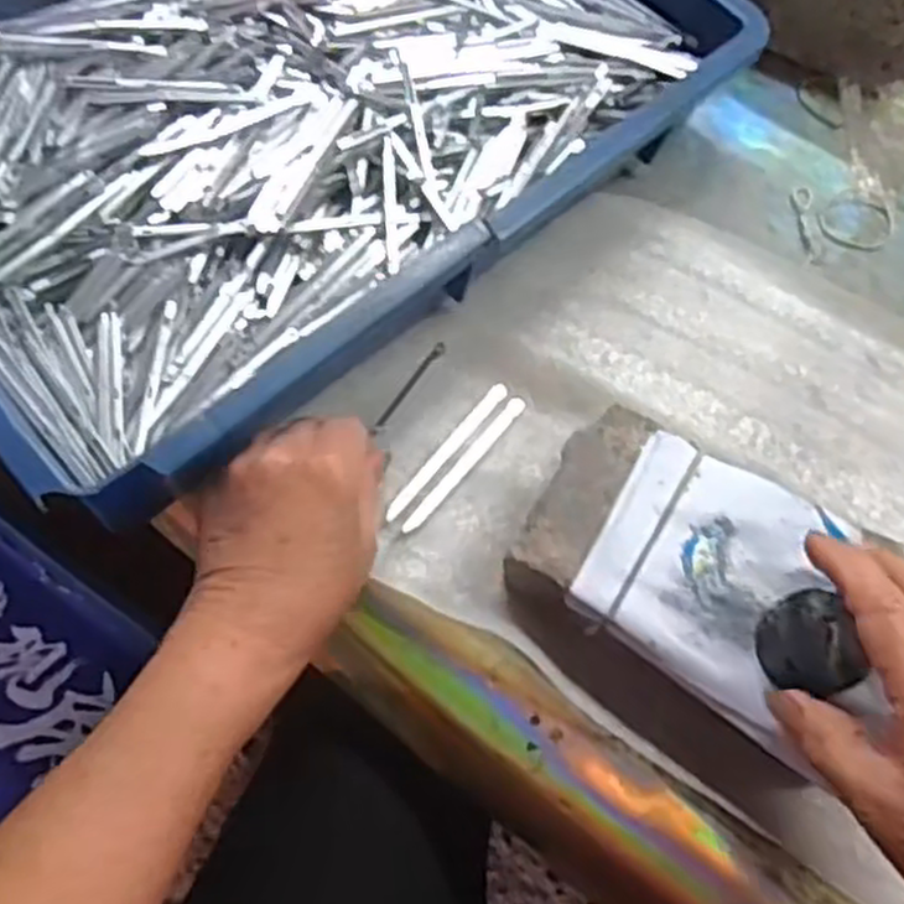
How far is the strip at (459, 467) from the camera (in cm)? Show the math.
Edges: (521, 398), (403, 535)
Physical size ≈ 8.5 cm
Size in pixels = sqrt((521 - 403)^2 + (535 - 398)^2) = 181 px
Focal length ≈ 960 px
Depth = focal length * physical size / size in pixels = 960 * 8.5 / 181 = 45.1 cm
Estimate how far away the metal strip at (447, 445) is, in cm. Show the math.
Edges: (506, 386), (387, 521)
Physical size ≈ 8.6 cm
Size in pixels = sqrt((506 - 387)^2 + (521 - 386)^2) = 180 px
Depth = focal length * physical size / size in pixels = 960 * 8.6 / 180 = 45.9 cm
